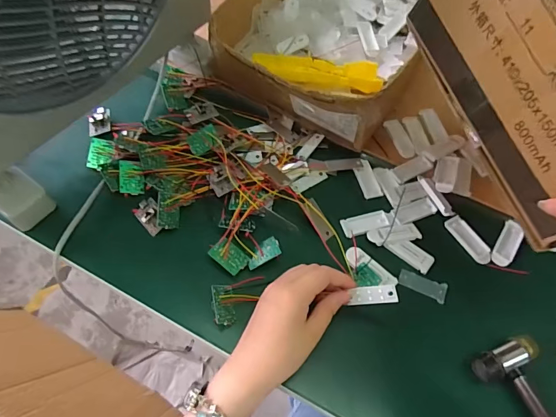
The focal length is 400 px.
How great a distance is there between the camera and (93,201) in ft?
1.373

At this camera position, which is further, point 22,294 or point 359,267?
point 22,294

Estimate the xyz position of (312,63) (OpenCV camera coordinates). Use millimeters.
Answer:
(43, -181, 504)

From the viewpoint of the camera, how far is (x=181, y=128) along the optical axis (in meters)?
0.476

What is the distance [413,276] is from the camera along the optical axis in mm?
404

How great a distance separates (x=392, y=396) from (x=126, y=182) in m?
0.365

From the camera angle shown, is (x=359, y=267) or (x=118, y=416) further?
(x=118, y=416)

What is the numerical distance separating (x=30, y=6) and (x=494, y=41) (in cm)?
35.5

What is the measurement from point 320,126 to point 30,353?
0.628 meters

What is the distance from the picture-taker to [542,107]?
0.238m

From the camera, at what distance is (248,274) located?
398 millimetres

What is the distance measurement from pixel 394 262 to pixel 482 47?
22.1 centimetres

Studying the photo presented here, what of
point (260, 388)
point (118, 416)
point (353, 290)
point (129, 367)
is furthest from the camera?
point (129, 367)

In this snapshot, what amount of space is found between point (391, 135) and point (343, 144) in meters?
0.068

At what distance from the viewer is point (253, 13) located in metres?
0.534

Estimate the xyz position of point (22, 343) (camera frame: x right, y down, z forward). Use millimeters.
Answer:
(-453, 239, 692)

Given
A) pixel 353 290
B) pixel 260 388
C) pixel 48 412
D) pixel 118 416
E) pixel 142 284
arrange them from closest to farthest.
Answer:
pixel 260 388 → pixel 353 290 → pixel 142 284 → pixel 48 412 → pixel 118 416

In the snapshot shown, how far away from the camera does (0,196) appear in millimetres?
395

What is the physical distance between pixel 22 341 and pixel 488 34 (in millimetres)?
811

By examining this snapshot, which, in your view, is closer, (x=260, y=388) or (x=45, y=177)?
(x=260, y=388)

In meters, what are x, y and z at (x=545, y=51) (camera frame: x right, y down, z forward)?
(0.151, -0.088, 0.228)

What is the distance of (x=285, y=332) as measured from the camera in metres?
0.317

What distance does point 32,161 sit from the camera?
41.7 cm
